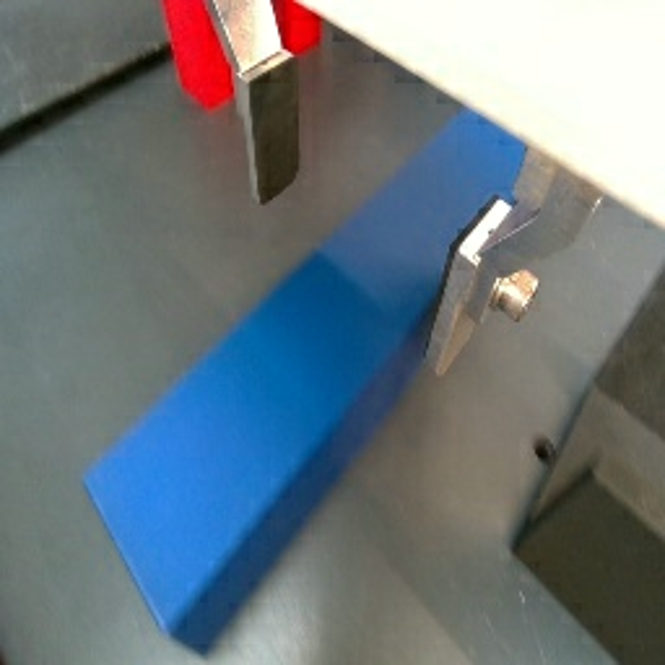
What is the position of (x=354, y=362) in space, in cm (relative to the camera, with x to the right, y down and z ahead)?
(0.8, 0.6, 11.2)

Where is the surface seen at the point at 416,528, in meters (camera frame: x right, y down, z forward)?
(0.029, 0.046, 0.129)

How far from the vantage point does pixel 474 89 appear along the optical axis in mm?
69

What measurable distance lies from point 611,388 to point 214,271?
6.21 inches

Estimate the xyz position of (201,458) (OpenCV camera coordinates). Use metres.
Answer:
(-0.030, 0.022, 0.097)

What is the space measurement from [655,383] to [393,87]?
182 mm

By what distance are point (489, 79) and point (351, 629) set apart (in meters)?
0.109

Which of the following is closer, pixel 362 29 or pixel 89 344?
pixel 362 29

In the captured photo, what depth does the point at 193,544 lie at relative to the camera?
0.089 m

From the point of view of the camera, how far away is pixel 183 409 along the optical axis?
104mm

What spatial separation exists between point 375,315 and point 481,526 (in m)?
0.062

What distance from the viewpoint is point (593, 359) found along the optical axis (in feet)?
0.520

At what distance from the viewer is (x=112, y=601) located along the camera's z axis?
4.69 inches

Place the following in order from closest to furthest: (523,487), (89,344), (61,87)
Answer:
(523,487) < (89,344) < (61,87)

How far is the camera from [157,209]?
0.196 meters

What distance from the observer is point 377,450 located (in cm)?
14.1

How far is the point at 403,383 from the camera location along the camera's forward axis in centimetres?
14.3

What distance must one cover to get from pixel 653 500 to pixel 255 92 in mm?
131

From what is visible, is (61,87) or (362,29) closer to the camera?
(362,29)

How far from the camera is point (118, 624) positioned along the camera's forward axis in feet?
0.382

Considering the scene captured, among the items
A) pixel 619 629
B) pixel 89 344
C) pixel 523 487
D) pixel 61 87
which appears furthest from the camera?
pixel 61 87

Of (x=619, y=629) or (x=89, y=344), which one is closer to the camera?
(x=619, y=629)

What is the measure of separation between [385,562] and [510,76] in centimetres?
10.4
